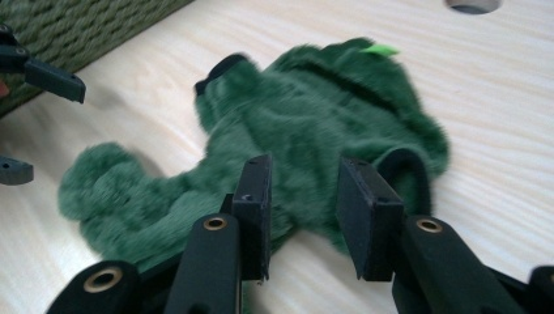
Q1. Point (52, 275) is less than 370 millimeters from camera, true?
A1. yes

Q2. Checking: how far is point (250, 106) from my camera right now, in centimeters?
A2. 18.9 centimeters

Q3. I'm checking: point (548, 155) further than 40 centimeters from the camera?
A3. no

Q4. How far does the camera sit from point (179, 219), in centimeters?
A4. 15.1 centimeters

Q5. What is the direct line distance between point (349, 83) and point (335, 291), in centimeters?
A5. 14.2 centimeters

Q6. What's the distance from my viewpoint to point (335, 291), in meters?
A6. 0.157 meters

